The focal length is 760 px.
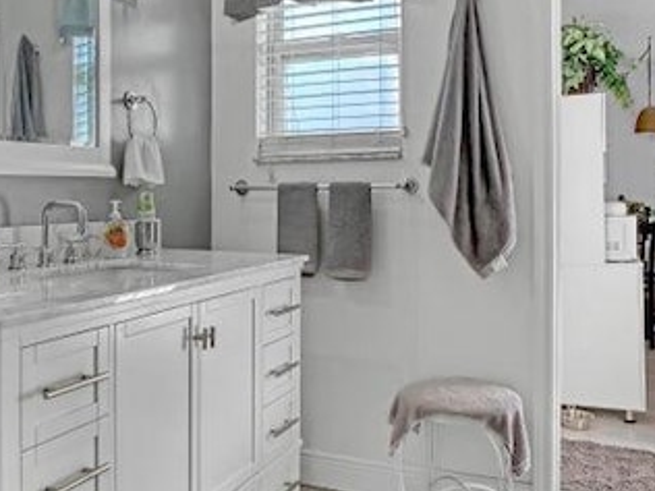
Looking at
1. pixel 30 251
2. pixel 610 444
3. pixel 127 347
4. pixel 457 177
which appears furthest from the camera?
pixel 610 444

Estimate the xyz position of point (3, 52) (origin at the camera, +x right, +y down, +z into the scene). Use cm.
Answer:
(-93, -55, 205)

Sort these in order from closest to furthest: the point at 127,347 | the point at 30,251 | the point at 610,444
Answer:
the point at 127,347 → the point at 30,251 → the point at 610,444

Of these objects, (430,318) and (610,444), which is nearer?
(430,318)

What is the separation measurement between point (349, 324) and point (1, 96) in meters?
1.65

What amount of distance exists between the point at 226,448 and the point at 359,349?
106 centimetres

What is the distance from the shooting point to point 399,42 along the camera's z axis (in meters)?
2.98

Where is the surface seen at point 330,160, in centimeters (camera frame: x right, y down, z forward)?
(1, -35, 309)

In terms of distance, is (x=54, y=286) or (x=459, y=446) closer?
(x=54, y=286)

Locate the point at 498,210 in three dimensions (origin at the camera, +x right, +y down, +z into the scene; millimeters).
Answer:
(595, -131, 2772)

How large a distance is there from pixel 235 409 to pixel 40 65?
118 centimetres

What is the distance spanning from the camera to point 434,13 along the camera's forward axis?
291 centimetres

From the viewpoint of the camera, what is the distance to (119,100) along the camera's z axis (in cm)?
261

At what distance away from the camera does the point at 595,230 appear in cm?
407

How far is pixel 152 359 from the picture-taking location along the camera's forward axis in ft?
5.82

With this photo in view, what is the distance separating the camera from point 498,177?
277 centimetres

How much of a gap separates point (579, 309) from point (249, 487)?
7.91 ft

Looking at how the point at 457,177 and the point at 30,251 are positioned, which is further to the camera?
the point at 457,177

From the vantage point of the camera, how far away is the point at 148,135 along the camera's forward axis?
2.75 meters

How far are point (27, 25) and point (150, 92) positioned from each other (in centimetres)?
69

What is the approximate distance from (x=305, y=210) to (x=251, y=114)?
1.66ft

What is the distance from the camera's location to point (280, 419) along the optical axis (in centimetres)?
250

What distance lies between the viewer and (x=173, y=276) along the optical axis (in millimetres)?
2018
